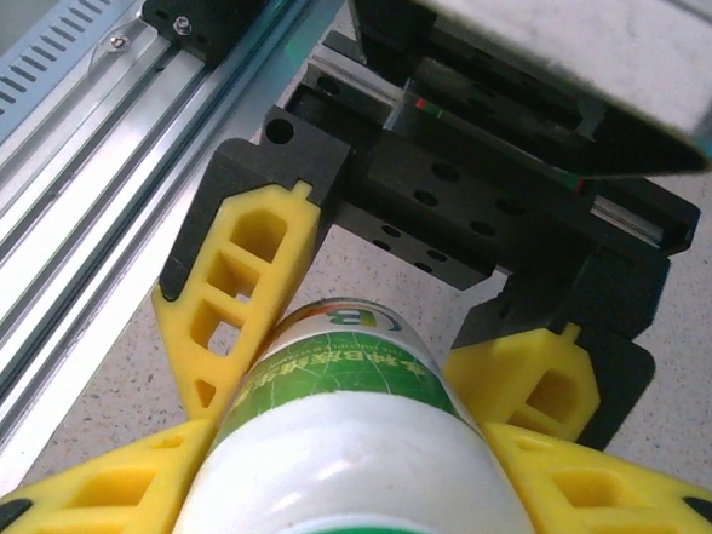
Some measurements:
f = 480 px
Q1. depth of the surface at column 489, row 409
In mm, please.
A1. Roughly 108 millimeters from the viewpoint.

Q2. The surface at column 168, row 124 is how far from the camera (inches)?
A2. I'd estimate 13.9 inches.

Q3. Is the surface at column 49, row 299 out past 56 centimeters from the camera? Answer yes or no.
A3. No

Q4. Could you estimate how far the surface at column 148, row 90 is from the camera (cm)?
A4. Roughly 35.4 centimeters from the viewpoint.

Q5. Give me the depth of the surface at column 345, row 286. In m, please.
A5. 0.363 meters or so.

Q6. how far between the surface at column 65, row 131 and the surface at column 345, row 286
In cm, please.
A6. About 22.7 centimeters apart.

